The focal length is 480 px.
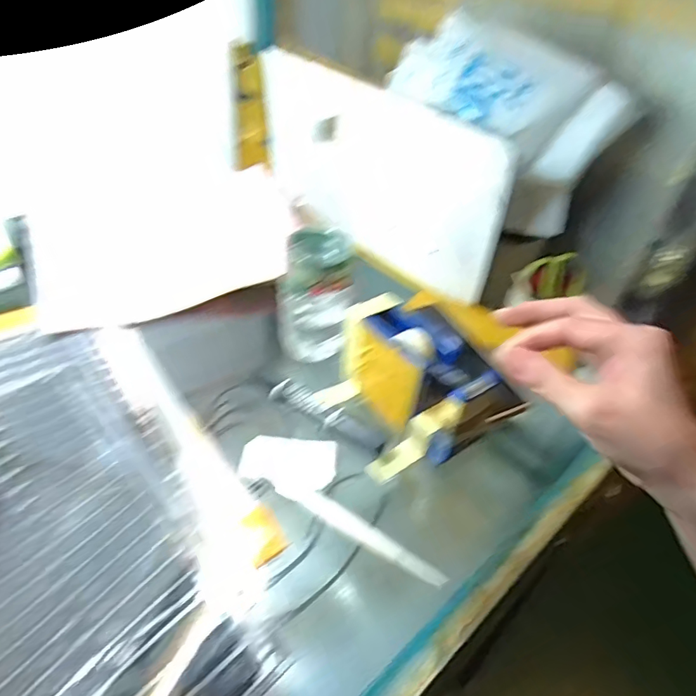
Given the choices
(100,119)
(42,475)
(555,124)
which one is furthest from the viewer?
(100,119)

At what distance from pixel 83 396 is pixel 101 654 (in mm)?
229

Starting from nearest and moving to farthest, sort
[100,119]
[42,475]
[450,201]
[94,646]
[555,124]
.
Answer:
[94,646] < [42,475] < [555,124] < [450,201] < [100,119]

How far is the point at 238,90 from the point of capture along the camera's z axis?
708 mm

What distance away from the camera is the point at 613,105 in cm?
44.2

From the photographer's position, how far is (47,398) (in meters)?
0.410

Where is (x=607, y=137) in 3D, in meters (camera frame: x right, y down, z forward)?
(0.245, -0.199, 0.454)

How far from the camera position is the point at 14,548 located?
0.995 feet

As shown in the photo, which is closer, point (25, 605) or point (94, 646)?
point (94, 646)

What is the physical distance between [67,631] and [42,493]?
11.3 centimetres

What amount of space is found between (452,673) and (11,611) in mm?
975

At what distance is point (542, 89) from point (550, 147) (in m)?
0.058

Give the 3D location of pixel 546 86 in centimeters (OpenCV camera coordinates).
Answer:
(20.1, -26.5, 48.7)

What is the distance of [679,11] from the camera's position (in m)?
0.427

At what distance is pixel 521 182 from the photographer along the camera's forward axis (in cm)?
52.2

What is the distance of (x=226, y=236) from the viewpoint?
2.019ft

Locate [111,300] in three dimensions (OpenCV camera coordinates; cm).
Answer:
(-25.5, -5.1, 52.0)

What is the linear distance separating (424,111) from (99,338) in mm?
413

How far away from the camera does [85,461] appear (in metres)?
0.358

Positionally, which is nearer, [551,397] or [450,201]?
[551,397]

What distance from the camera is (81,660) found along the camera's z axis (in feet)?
0.797

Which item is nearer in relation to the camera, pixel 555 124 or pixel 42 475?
pixel 42 475

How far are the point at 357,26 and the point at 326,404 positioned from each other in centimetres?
63.3
